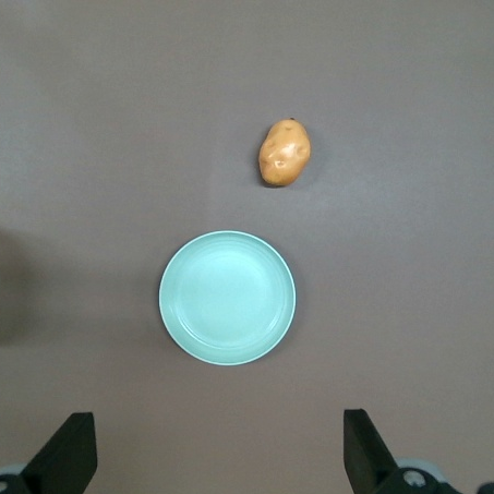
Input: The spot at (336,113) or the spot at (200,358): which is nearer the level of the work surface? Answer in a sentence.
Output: Of the spot at (336,113) and the spot at (200,358), the spot at (336,113) is lower.
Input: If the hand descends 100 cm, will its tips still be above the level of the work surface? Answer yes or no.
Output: No.
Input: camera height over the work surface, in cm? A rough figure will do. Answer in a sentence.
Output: The camera is 63 cm above the work surface.
